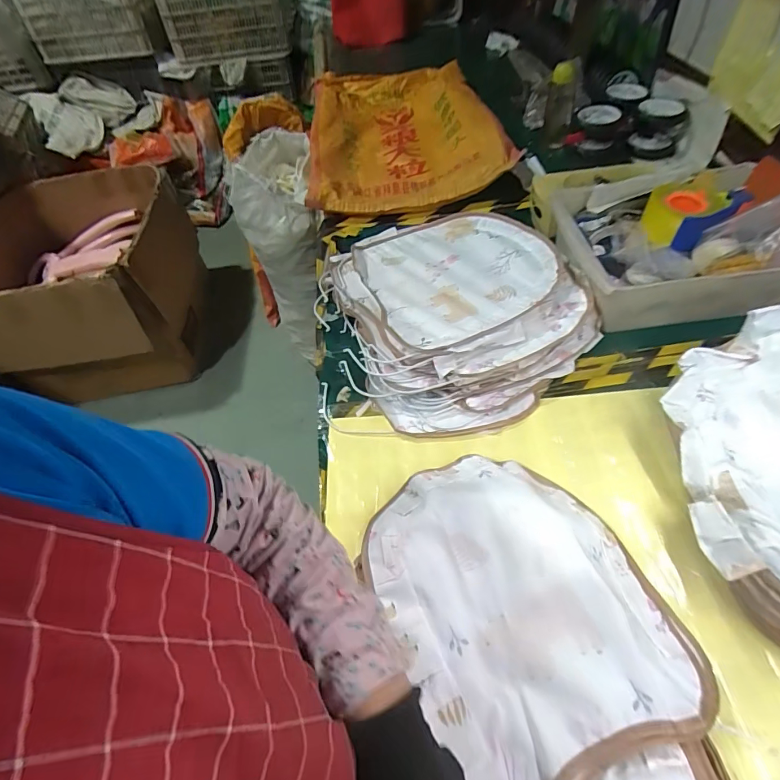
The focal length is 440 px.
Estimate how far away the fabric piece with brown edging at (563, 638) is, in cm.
53.8
